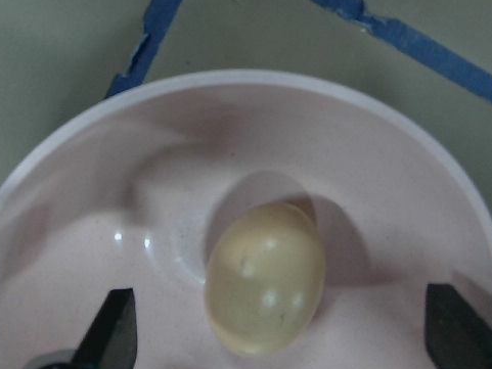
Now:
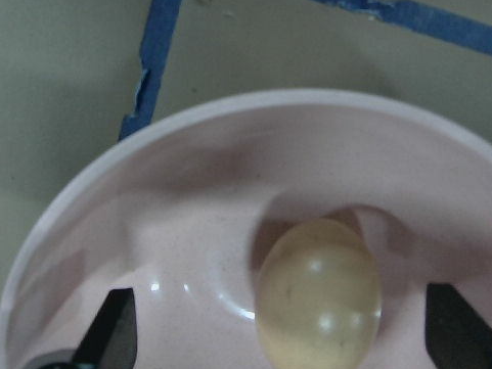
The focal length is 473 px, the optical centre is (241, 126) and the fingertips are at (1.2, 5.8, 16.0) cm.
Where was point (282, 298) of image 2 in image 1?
[235, 266]
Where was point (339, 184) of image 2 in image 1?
[304, 175]
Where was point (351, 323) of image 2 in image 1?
[293, 301]
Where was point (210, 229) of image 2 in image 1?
[177, 196]
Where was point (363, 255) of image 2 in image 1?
[316, 242]
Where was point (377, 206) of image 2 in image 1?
[335, 202]
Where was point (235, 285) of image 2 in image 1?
[190, 253]
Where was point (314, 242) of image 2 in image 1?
[273, 222]
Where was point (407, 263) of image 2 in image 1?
[351, 257]
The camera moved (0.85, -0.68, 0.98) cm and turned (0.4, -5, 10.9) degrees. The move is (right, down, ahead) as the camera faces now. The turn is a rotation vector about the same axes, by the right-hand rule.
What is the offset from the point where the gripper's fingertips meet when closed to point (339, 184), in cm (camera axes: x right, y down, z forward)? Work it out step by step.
In image 1: (304, 175)
Lens distortion: small
With the camera's turn undone = (304, 175) rotated by (-0.4, 5, -10.9) degrees = (355, 162)
Shift in y = 162 - 184 = -22 px
Pixels from centre = 162 - 126 = 36 px
Depth = (focal length × move down - pixels from centre × move ahead) / shift = (473 × (-0.68) - 36 × 0.98) / (-22) = (-321.64 - 35.28) / (-22) = -356.92 / (-22) = 16.2 cm
Right of the camera = (x - centre x) × depth / focal length = (339 - 241) × 16.2 / 473 = 3.4 cm
Down from the camera = (y - centre y) × depth / focal length = (184 - 126) × 16.2 / 473 = 2.0 cm
Offset = (right, down, depth) - fingertips = (3.4, 2.0, 16.2) - (1.2, 5.8, 16.0) = (2.2, -3.8, 0.2) cm
If I closed now, would that point be between the fingertips? no
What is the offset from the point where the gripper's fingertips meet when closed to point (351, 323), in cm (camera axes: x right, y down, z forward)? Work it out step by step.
In image 1: (293, 301)
Lens distortion: small
With the camera's turn undone = (293, 301) rotated by (-0.4, 5, -10.9) degrees = (369, 290)
Shift in y = 290 - 323 = -33 px
Pixels from centre = 290 - 126 = 164 px
Depth = (focal length × move down - pixels from centre × move ahead) / shift = (473 × (-0.68) - 164 × 0.98) / (-33) = (-321.64 - 160.72) / (-33) = -482.36 / (-33) = 14.6 cm
Right of the camera = (x - centre x) × depth / focal length = (351 - 241) × 14.6 / 473 = 3.4 cm
Down from the camera = (y - centre y) × depth / focal length = (323 - 126) × 14.6 / 473 = 6.1 cm
Offset = (right, down, depth) - fingertips = (3.4, 6.1, 14.6) - (1.2, 5.8, 16.0) = (2.2, 0.3, -1.4) cm
If I closed now, would that point be between the fingertips? maybe
